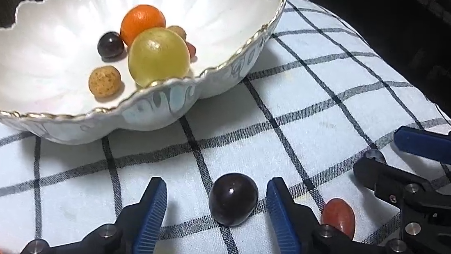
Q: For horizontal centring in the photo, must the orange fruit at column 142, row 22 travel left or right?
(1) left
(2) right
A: (2) right
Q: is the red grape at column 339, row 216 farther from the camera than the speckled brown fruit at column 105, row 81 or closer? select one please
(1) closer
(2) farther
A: (1) closer
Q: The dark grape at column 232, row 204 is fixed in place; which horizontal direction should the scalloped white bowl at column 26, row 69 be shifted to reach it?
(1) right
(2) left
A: (1) right
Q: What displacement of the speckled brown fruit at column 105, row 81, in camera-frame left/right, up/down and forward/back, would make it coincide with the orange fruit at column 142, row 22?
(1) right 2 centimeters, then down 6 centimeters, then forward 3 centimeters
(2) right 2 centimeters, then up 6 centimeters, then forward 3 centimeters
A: (2) right 2 centimeters, then up 6 centimeters, then forward 3 centimeters
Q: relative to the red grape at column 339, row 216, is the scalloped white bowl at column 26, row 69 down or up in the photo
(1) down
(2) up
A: (2) up
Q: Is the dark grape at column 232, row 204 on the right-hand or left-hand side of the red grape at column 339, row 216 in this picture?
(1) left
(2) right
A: (1) left
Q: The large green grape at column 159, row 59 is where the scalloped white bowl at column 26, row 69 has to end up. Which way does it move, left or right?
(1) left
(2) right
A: (2) right
